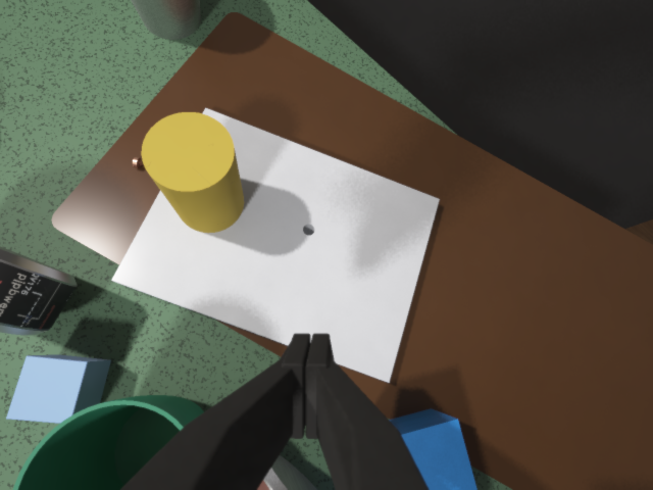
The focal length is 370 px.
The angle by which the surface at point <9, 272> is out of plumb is 38°.
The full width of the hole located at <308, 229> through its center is 8 mm.
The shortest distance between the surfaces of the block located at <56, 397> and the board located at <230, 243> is 44 mm.
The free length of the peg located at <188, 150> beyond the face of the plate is 68 mm.
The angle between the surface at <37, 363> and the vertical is 90°.
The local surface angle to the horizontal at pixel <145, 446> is 0°.
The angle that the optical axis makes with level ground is 72°.
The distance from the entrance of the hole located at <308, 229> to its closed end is 9 mm.
